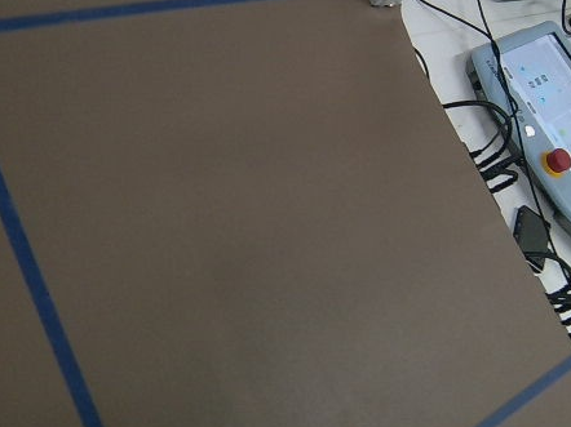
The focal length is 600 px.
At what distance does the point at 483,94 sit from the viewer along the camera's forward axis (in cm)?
75.4

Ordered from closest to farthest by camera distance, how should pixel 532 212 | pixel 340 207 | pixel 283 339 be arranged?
pixel 283 339 < pixel 340 207 < pixel 532 212

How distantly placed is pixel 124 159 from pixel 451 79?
1.615 ft

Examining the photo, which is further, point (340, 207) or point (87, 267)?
point (340, 207)

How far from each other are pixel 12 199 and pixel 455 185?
37.0cm

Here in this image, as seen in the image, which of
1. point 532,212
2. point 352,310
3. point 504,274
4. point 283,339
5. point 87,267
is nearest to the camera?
point 87,267

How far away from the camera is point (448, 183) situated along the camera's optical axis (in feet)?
1.781

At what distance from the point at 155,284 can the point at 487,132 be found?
510mm

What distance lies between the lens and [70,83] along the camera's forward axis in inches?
16.19

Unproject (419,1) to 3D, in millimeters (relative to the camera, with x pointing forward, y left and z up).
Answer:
(786, -177, 281)

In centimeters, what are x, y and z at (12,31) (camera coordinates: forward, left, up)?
(40.5, 18.6, 12.4)

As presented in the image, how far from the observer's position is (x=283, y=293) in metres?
0.429

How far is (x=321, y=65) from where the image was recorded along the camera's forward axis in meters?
0.522

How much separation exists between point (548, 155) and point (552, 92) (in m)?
0.125

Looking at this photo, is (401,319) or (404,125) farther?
(404,125)

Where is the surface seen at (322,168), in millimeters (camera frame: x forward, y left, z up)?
(484, -30, 37)

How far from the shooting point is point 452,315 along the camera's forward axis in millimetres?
492

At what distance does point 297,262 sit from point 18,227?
7.50 inches

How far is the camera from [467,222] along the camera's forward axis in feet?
1.759

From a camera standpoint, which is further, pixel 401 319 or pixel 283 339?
pixel 401 319

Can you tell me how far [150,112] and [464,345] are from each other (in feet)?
1.008

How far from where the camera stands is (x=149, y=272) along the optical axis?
0.390 meters

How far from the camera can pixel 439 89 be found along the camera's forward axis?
0.745 metres
